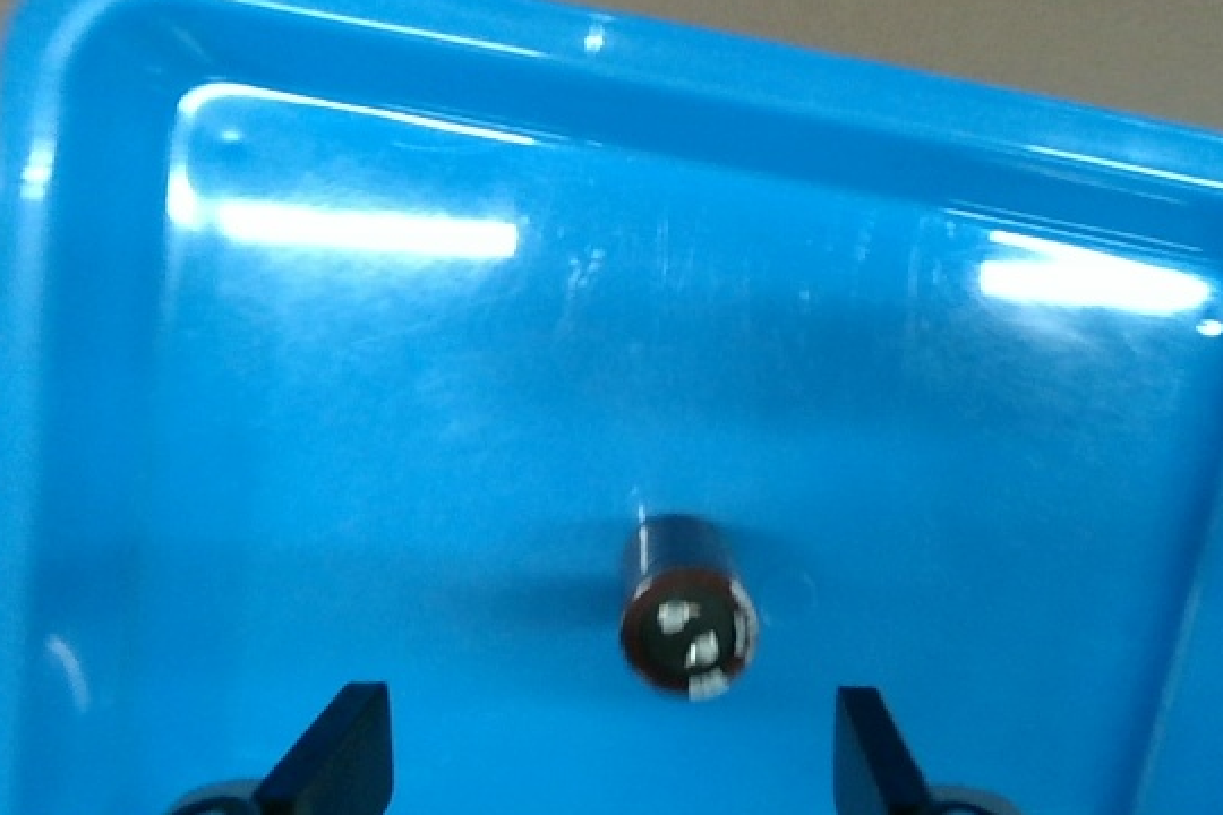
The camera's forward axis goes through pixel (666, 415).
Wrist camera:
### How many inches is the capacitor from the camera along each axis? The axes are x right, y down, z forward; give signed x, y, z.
(0.2, 1.8, 7.4)

